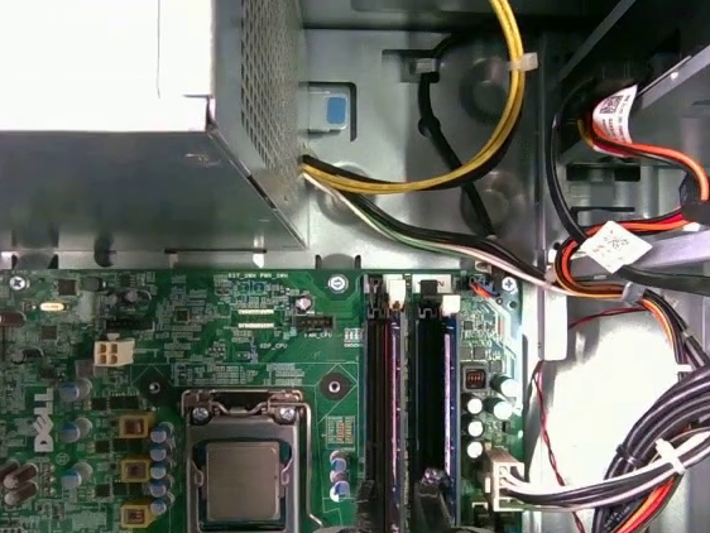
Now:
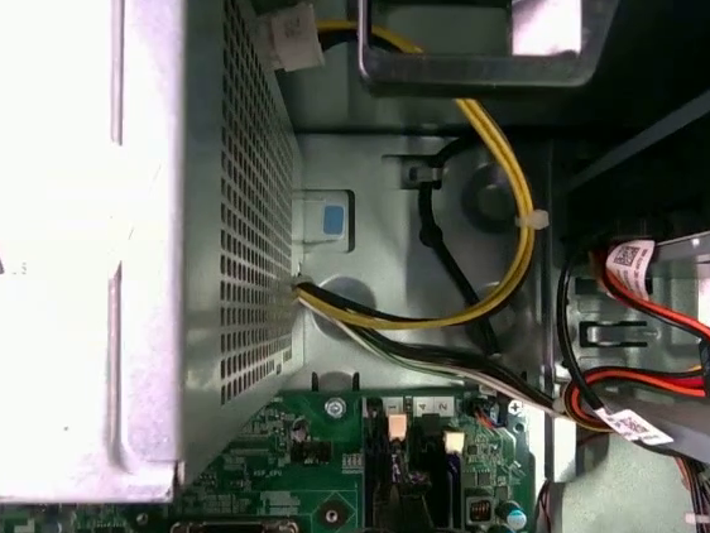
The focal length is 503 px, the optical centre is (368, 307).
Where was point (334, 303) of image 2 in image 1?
[336, 174]
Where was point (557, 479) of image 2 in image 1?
[550, 357]
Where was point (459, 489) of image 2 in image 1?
[455, 354]
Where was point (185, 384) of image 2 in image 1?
[216, 38]
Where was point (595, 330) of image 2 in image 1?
[586, 214]
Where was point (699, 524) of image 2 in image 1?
[680, 372]
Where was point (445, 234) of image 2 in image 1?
[442, 124]
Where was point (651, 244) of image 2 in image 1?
[633, 90]
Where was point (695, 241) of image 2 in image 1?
[674, 75]
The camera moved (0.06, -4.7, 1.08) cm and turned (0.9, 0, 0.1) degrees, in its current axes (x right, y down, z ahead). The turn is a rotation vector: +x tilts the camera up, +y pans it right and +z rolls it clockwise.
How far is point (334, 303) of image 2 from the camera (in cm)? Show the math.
Same point in image 1: (336, 174)
Lens distortion: small
With the camera's turn undone = (336, 174) rotated by (-0.9, 0, -0.1) degrees = (336, 182)
Disparity in y = 182 - 303 = -121 px
Pixels from centre = 182 - 307 = -125 px
Depth = (focal length * move down - pixels from centre * move ahead) / disparity = (503 * (-4.7) - (-125) * 1.08) / (-121) = (-2364.1 - (-135)) / (-121) = -2229.1 / (-121) = 18.4 cm
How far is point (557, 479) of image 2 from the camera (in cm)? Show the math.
Same point in image 1: (550, 357)
Lens distortion: small
With the camera's turn undone = (550, 357) rotated by (-0.9, 0, -0.1) degrees = (550, 365)
Disparity in y = 365 - 479 = -114 px
Pixels from centre = 365 - 307 = 58 px
Depth = (focal length * move down - pixels from centre * move ahead) / disparity = (503 * (-4.7) - 58 * 1.08) / (-114) = (-2364.1 - 62.64) / (-114) = -2426.74 / (-114) = 21.3 cm
